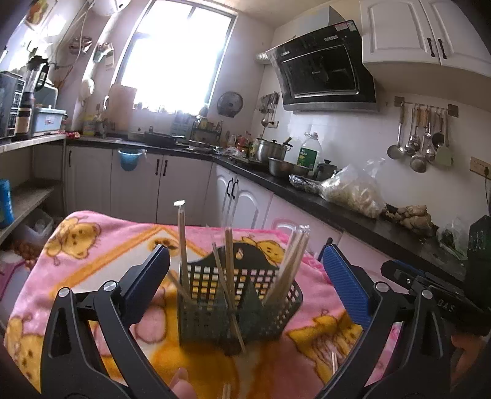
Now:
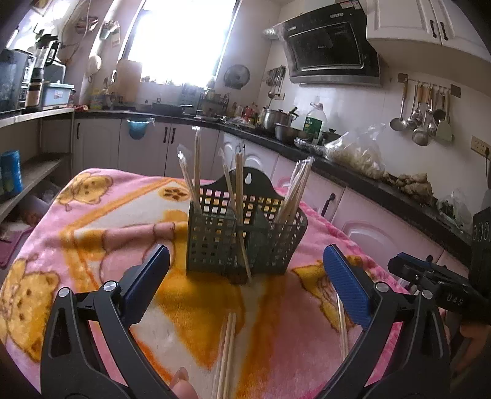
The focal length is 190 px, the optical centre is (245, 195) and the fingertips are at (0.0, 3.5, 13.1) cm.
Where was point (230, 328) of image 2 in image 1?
[225, 398]
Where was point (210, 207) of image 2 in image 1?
[200, 283]
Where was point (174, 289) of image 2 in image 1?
[169, 362]
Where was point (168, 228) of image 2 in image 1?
[158, 294]
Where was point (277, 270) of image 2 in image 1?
[271, 337]
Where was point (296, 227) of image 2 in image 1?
[290, 305]
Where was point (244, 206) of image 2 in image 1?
[236, 279]
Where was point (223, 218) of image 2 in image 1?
[214, 299]
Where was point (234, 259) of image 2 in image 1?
[227, 330]
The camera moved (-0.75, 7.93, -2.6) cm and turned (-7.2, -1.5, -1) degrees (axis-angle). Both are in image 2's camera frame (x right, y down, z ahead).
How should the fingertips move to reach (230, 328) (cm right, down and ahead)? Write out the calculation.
Match in image 1: (225, 398)
Lens distortion: too large to triangulate
Depth ~ 19.3 cm
Right of the camera ~ -1.9 cm
Down from the camera ~ 16.6 cm
From the fingertips = (right, down, depth) - fingertips = (-1.9, 16.6, 19.3) - (0.0, 3.5, 13.1) = (-1.9, 13.1, 6.2) cm
Between the fingers? no
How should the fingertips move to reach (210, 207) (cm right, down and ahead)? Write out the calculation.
Match in image 1: (200, 283)
Lens distortion: too large to triangulate
Depth ~ 31.1 cm
Right of the camera = (x - centre x) * depth / focal length = (210 - 245) * 31.1 / 190 = -5.7 cm
Down from the camera = (y - centre y) * depth / focal length = (207 - 195) * 31.1 / 190 = 2.0 cm
From the fingertips = (right, down, depth) - fingertips = (-5.7, 2.0, 31.1) - (0.0, 3.5, 13.1) = (-5.7, -1.5, 18.0) cm
Between the fingers? no
